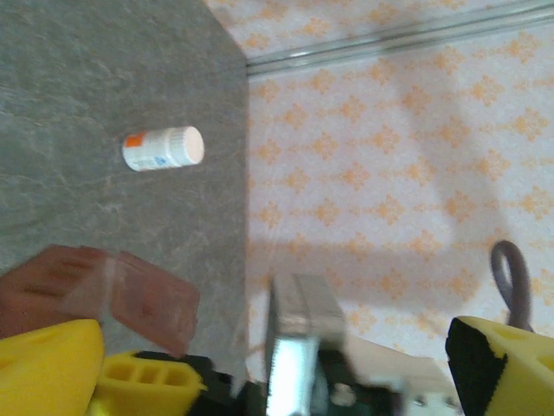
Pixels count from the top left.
Tell me the distance from the viewpoint to the surface at (235, 44). In inches, please. Just the number.
=> 27.4
Give me the depth of the surface at (78, 76). In inches, please. Just the number.
=> 13.1
From the surface at (54, 83), how far is the surface at (78, 76), in inches? Just the number.
=> 1.2
how far away is the surface at (315, 401) from the camera in this shot
In inches, please. Just the number.
=> 4.0
Say which is more distant from the camera: the surface at (54, 83) or the surface at (415, 285).
=> surface at (415, 285)
Is it the surface at (313, 260) or the surface at (46, 224) that's farther from the camera?
=> surface at (313, 260)
